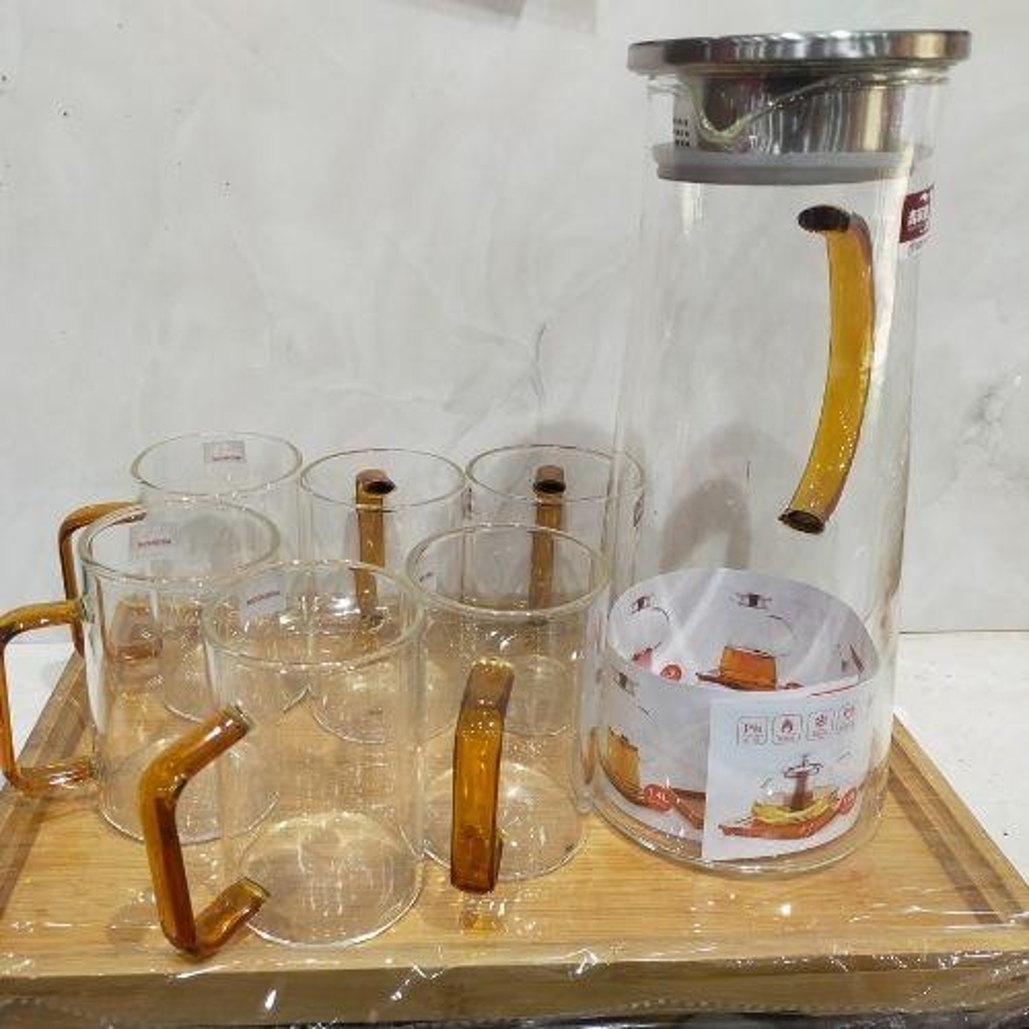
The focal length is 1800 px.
### narrower than 5.1 cm, the product label near (735, 711)?
nope

### The clear glass mug near (305, 768), length end to end?
12.1 cm

### Check the length of the amber glass handle near (842, 367).
9.6 cm

